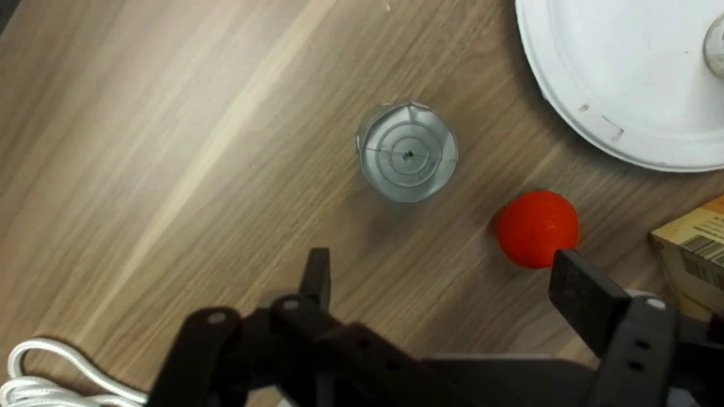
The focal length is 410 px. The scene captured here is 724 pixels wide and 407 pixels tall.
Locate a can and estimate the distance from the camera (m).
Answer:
(408, 154), 0.186 m

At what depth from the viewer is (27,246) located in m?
0.259

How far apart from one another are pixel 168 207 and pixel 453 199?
17.6cm

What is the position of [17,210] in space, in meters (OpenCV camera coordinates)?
(-0.211, 0.003, 0.253)

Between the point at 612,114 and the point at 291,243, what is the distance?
20.5cm

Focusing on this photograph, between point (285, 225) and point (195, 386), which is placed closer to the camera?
point (195, 386)

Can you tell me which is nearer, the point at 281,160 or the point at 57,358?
the point at 281,160

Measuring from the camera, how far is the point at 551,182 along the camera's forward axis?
25.7cm

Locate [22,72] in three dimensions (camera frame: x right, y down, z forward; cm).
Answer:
(-19.2, -7.5, 23.3)

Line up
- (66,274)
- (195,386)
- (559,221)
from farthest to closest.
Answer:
(66,274), (559,221), (195,386)

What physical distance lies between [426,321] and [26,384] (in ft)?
0.888

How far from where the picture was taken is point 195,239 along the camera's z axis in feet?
0.854

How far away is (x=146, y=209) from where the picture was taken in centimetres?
25.5

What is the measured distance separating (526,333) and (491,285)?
4.5 cm

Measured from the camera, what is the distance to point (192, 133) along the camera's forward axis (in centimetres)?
24.4

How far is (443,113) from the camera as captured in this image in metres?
0.245

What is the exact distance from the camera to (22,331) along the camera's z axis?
273mm

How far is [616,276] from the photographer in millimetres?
275
